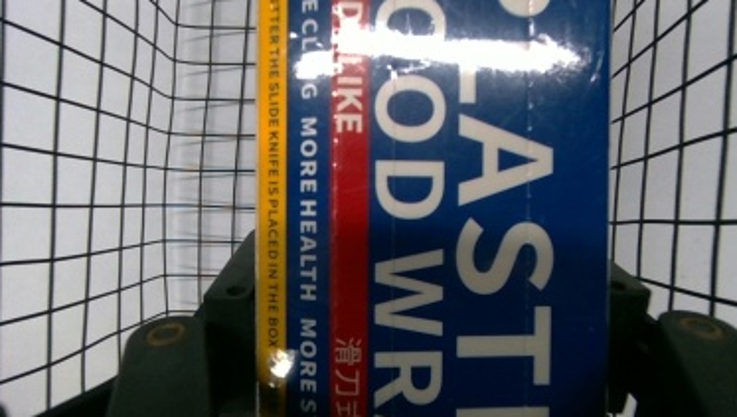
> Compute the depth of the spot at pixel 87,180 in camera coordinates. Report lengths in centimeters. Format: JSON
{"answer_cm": 17.2}
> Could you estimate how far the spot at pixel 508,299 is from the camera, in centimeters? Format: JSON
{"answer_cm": 5.4}
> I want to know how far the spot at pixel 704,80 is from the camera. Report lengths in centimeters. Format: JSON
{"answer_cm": 13.2}
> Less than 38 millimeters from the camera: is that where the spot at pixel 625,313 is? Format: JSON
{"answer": false}
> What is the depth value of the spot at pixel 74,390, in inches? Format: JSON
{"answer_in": 6.7}
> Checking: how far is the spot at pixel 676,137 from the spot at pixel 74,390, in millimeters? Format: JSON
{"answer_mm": 239}
